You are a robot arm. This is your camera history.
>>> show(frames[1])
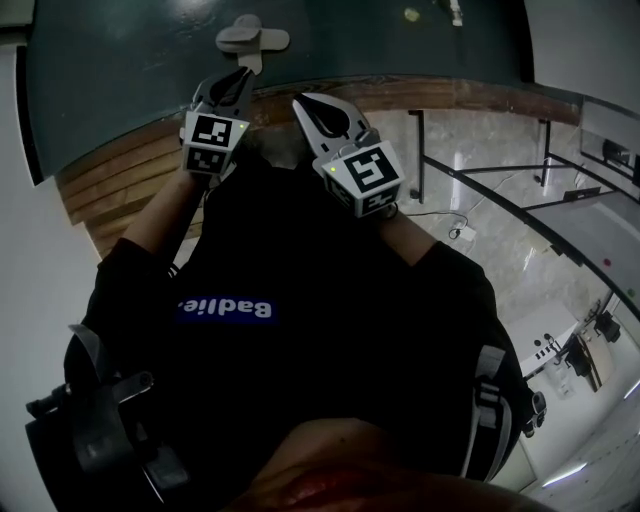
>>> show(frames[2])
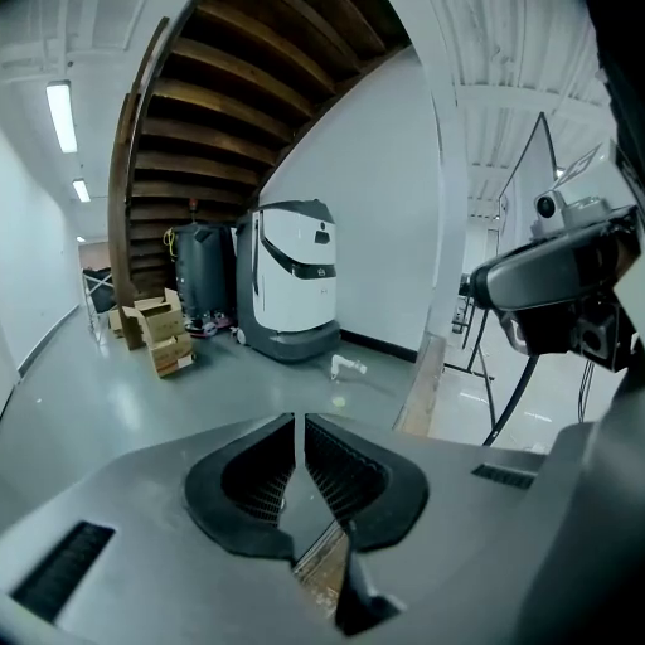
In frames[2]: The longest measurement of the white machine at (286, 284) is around 98.8 centimeters.
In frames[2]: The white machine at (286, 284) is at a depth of 112.3 centimeters.
